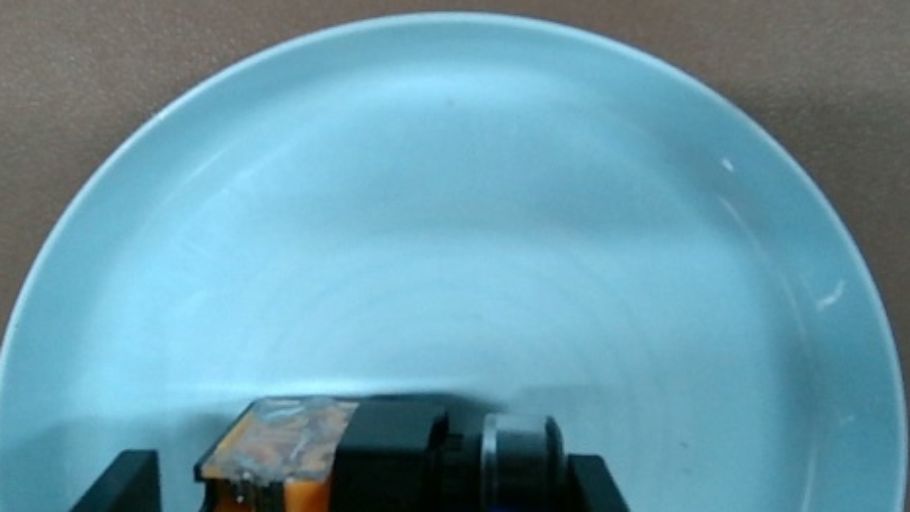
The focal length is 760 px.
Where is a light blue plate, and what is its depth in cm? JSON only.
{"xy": [504, 212], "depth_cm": 15.8}
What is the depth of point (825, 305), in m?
0.155
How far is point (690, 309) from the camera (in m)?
0.160
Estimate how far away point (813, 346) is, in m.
0.158
